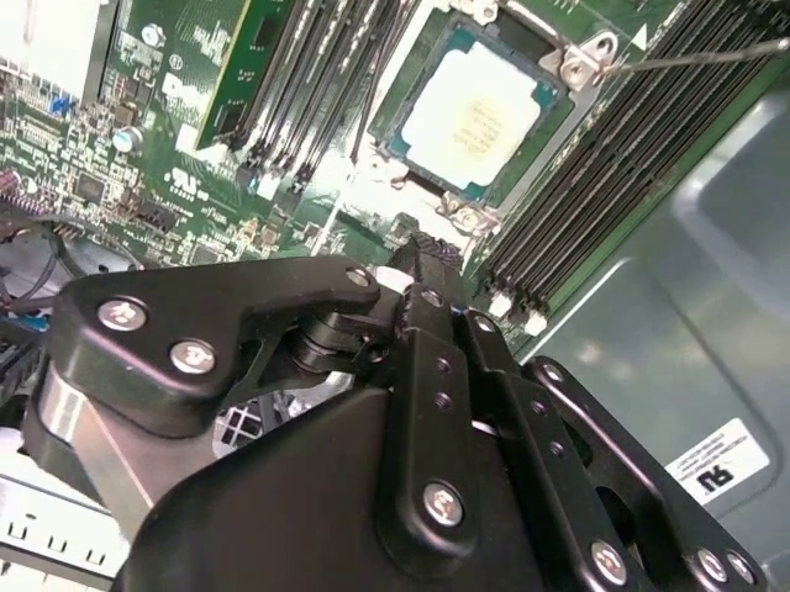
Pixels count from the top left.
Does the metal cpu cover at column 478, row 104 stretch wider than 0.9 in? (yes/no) Yes.
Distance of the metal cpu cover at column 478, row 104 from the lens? 185 mm.
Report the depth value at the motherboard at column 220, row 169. 214 mm.
